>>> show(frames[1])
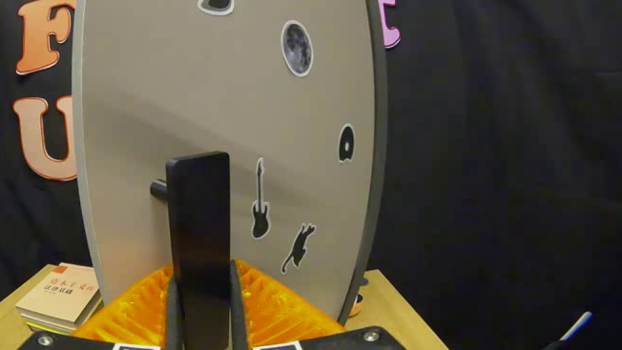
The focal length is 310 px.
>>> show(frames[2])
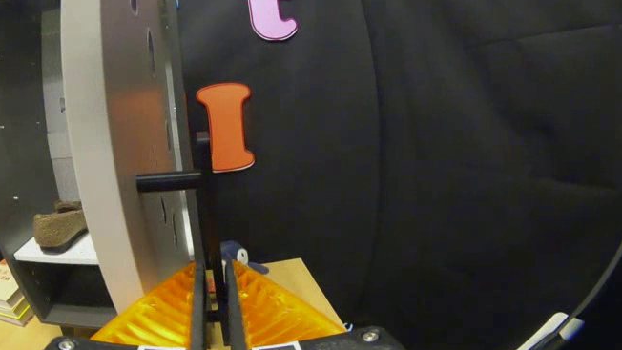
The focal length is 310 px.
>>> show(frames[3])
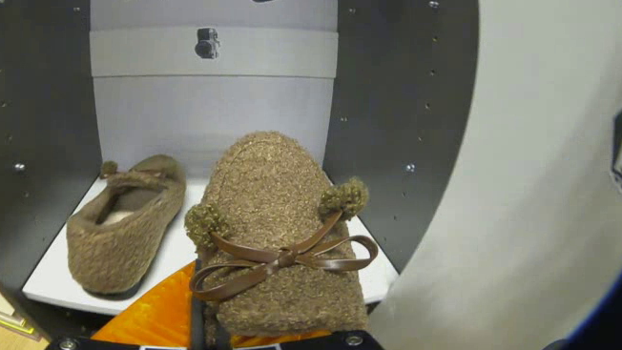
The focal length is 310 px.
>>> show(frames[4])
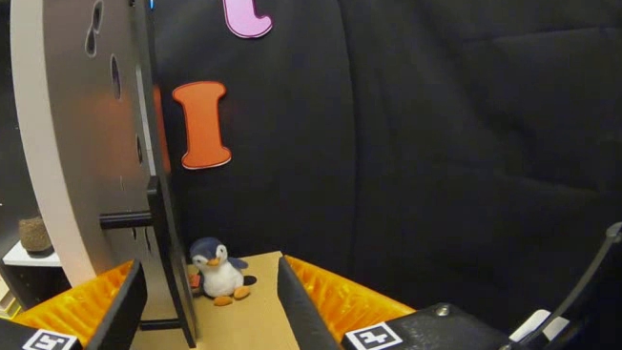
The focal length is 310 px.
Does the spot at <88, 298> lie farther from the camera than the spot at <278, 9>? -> No
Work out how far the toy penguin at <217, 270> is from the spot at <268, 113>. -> Approximately 0.544 metres.
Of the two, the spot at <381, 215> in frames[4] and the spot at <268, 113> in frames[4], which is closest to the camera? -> The spot at <268, 113> in frames[4] is in front.
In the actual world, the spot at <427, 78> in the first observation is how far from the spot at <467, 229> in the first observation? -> That's roughly 0.624 metres.
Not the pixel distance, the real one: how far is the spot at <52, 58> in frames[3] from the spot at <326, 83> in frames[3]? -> My estimate is 0.357 metres.
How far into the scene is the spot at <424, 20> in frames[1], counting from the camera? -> The spot at <424, 20> in frames[1] sits about 0.849 metres away.
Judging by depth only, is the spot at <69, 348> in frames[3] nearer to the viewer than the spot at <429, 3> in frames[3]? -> Yes
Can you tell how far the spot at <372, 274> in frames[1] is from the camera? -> The depth is 0.997 metres.
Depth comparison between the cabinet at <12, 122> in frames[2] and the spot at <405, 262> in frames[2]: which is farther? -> That's the spot at <405, 262> in frames[2].
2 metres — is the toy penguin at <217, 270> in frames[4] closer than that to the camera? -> Yes
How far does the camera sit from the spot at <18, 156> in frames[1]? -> The spot at <18, 156> in frames[1] sits about 0.650 metres away.
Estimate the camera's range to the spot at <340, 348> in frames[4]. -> It's 0.088 metres away.
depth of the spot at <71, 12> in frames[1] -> It's 0.598 metres away.
